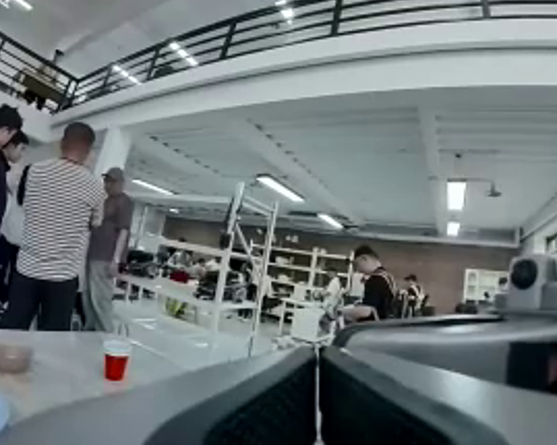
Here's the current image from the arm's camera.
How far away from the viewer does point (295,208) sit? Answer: 5.61 m
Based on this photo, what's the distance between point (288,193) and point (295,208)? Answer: 0.77 m
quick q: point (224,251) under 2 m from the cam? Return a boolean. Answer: False
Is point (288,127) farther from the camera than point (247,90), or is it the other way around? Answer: Point (288,127)
